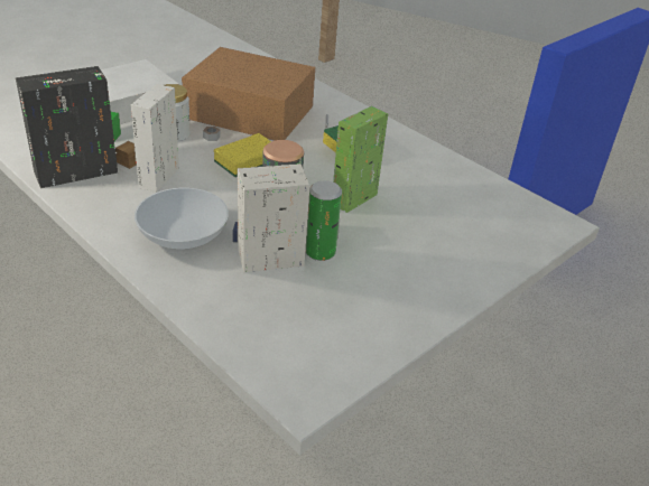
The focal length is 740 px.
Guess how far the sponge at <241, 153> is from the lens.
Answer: Around 1.47 m.
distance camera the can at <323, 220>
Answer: Around 1.21 m.
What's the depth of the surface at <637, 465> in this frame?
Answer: Around 1.90 m.
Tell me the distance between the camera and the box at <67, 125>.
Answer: Around 1.33 m.
